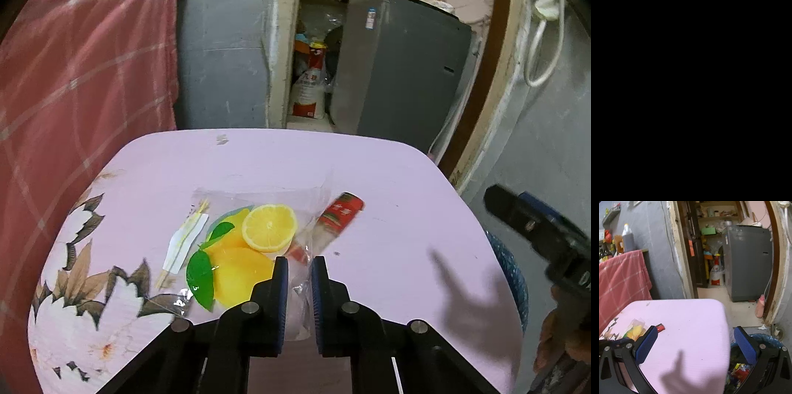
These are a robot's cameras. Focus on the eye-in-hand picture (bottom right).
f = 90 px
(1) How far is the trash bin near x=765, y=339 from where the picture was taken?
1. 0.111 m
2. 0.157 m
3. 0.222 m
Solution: 3
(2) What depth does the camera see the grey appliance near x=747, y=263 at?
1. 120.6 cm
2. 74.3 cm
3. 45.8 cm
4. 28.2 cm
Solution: 2
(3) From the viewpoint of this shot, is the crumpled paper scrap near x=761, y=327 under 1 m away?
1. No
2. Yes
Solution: 2
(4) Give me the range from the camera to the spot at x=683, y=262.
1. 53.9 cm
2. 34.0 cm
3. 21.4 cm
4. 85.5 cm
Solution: 1
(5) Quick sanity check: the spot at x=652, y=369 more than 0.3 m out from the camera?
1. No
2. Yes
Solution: 1
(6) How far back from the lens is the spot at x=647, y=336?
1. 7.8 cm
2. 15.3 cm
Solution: 1
